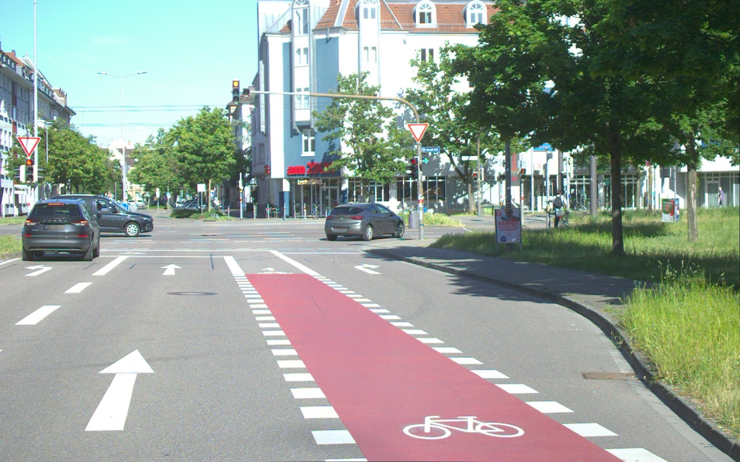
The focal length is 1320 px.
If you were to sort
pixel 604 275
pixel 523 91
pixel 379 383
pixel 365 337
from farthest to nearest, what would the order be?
pixel 523 91
pixel 604 275
pixel 365 337
pixel 379 383

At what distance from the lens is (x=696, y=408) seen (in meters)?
9.77

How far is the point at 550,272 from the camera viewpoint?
1094 inches

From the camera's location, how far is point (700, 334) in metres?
11.0

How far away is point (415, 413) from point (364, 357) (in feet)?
12.4

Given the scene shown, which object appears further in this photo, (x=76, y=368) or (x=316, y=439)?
(x=76, y=368)

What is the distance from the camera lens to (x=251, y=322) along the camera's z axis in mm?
17688

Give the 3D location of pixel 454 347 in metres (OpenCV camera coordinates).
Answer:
(0.97, 1.35, 14.82)

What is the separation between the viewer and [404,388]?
1140 centimetres

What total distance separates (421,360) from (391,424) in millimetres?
3917

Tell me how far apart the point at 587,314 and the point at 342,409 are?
948 cm

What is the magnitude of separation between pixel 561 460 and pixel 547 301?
13912 mm

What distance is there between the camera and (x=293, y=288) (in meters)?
24.9

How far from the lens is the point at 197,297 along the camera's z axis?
73.0ft

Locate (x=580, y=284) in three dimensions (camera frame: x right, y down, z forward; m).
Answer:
(3.84, 1.04, 23.85)

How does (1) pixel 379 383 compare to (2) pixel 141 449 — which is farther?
(1) pixel 379 383

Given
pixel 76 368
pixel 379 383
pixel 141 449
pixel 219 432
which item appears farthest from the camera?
pixel 76 368

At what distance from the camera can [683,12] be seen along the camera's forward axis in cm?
2062

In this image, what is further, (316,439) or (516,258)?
(516,258)

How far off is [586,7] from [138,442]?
67.3 ft

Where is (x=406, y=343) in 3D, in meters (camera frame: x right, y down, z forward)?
(0.44, 1.34, 15.07)

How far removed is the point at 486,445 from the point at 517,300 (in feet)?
45.4

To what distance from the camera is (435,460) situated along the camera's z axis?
816 cm
